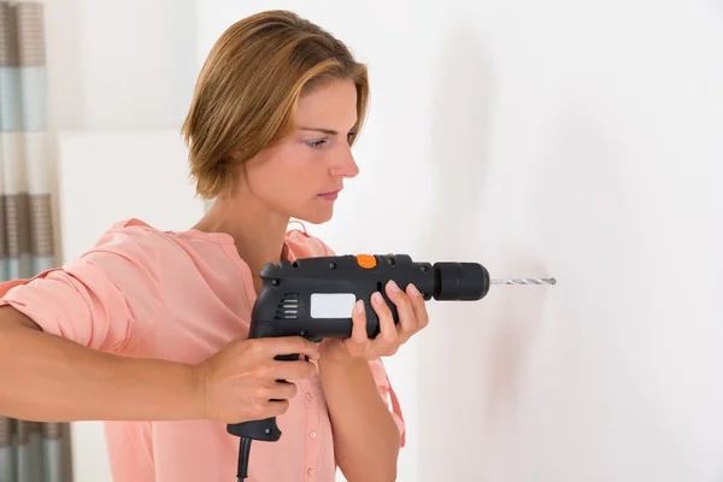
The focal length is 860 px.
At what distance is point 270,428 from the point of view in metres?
0.99

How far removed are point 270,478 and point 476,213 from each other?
1.50 ft

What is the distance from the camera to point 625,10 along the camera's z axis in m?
0.84

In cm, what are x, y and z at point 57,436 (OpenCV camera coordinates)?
(-99, 63, 278)

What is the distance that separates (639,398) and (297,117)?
21.3 inches

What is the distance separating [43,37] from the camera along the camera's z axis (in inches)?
108

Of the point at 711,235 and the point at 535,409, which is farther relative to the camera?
the point at 535,409

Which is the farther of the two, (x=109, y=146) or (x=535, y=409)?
(x=109, y=146)

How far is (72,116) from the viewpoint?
2850mm

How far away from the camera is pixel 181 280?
1070mm

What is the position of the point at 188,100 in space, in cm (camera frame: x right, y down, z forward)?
(-58, -47, 289)

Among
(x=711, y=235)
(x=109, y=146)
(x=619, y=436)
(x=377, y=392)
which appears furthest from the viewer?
(x=109, y=146)

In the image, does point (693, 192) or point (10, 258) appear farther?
point (10, 258)

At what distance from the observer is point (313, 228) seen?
194cm

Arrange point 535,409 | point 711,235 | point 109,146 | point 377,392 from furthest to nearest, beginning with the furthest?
point 109,146 > point 377,392 > point 535,409 > point 711,235

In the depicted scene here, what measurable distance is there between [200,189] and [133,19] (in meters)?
1.81

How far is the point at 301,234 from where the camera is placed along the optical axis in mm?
1406

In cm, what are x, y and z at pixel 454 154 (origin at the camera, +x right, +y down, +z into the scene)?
(14, -12, 124)

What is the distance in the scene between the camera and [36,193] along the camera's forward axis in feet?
9.07

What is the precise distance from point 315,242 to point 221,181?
0.26 meters

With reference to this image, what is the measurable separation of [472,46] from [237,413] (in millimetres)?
589

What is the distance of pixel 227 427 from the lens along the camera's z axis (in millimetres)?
1045

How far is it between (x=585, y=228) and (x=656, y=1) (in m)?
0.25
